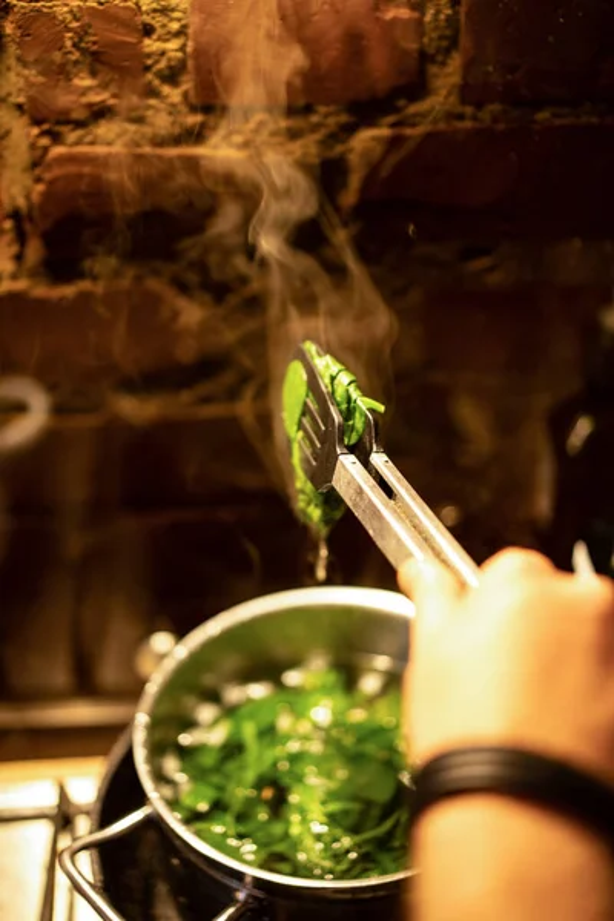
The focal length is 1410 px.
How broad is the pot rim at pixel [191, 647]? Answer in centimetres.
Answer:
It's about 19.8 centimetres across.
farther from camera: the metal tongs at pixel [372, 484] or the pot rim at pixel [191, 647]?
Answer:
The pot rim lies farther out.
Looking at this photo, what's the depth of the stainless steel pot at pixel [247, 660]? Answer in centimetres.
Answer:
I'd estimate 90.3 centimetres.
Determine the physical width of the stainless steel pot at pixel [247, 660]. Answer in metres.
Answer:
Around 0.199 metres, I'd say.
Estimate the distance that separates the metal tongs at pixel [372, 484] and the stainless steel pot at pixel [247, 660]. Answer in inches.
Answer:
Approximately 10.6 inches.
